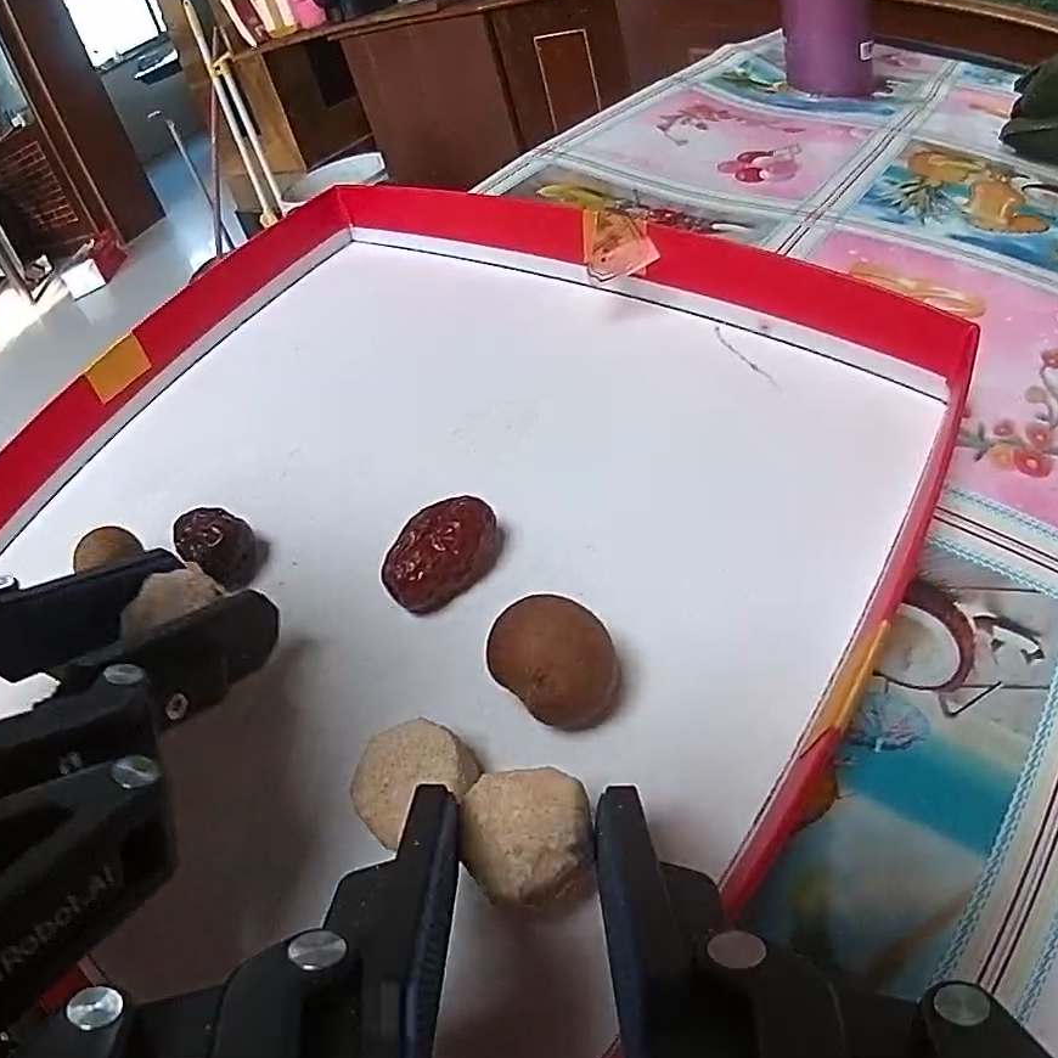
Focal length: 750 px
Question: With the gripper opened to 15 mm, will the brown round fruit @ x=550, y=650 fit between the fingers?
Answer: no

Question: Would the red date @ x=449, y=545 go between two walls 50 mm apart?
Answer: yes

Question: From the image, estimate how long the red date @ x=449, y=545 really is.
Answer: 30 mm

Question: From where the camera stands, is the brown round fruit @ x=550, y=650 or the red date @ x=449, y=545 closer?
Answer: the brown round fruit

